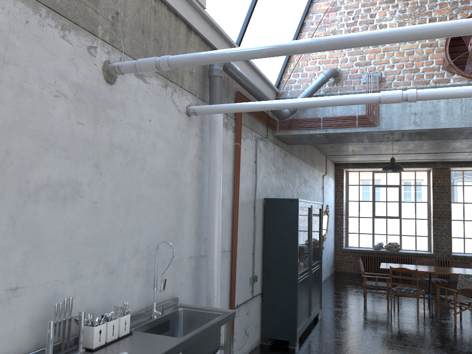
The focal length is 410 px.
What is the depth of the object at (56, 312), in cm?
241.1
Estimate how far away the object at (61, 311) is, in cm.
244.4
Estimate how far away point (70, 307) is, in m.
2.51
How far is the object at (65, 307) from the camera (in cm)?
248.1
